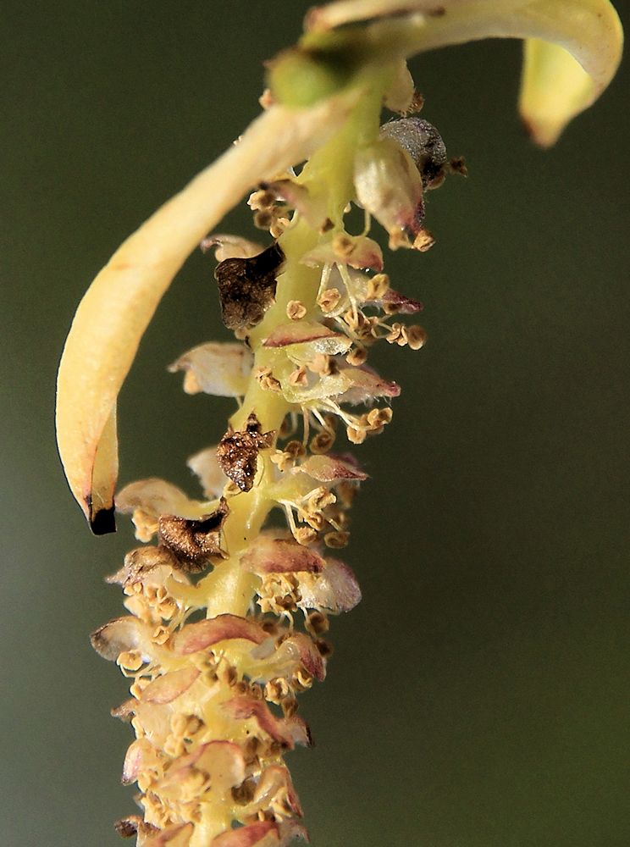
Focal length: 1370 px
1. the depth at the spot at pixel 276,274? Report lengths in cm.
3.9 cm
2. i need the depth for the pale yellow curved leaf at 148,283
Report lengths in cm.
3.2 cm
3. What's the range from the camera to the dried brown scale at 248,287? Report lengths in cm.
3.9 cm
